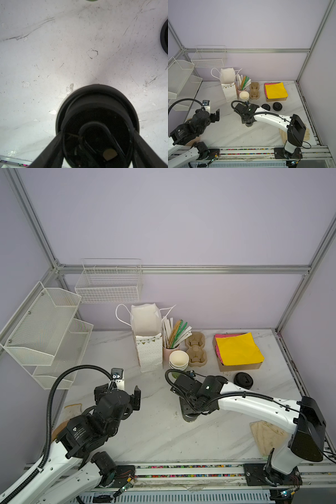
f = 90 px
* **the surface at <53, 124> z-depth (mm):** 237
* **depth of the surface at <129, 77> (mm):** 199
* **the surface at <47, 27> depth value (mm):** 214
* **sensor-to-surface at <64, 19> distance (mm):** 206
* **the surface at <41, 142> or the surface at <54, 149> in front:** surface at <54, 149>
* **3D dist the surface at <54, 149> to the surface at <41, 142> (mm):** 206
